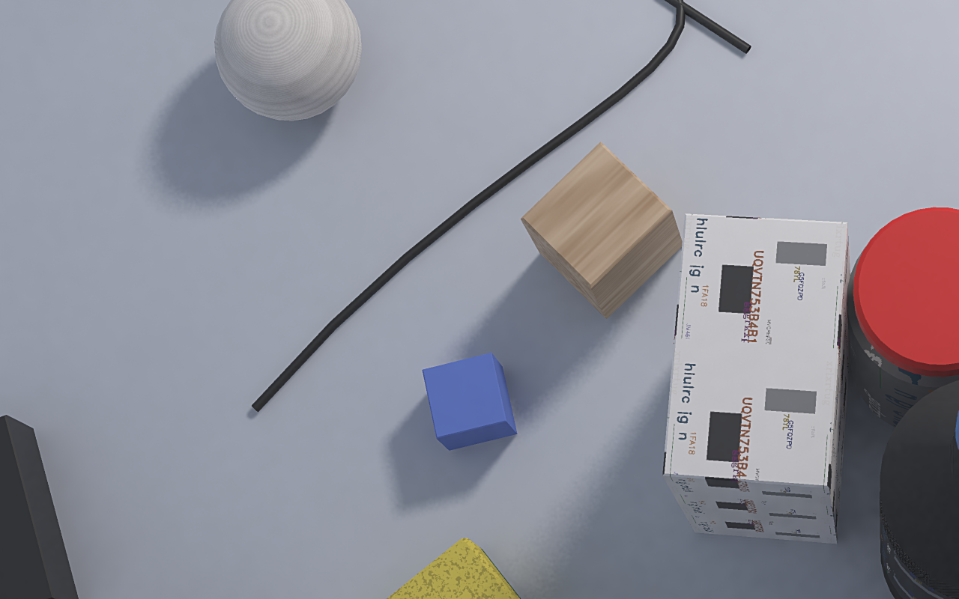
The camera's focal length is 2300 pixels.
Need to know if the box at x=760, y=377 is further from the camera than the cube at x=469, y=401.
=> no
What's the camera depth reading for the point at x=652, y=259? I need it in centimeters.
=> ~100.7 cm
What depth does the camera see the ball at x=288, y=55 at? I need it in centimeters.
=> ~101.5 cm
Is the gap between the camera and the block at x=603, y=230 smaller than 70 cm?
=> no
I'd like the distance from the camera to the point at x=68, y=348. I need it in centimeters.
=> ~106.7 cm
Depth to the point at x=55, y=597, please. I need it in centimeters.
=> ~100.5 cm
